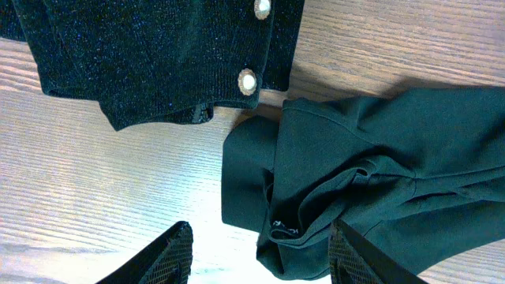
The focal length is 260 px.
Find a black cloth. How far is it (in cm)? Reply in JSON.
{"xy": [146, 56], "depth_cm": 24.9}
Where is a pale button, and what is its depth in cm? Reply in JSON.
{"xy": [246, 76], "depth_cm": 22.7}
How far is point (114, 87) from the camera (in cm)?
25.5
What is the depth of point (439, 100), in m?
0.28
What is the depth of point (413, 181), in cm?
26.4
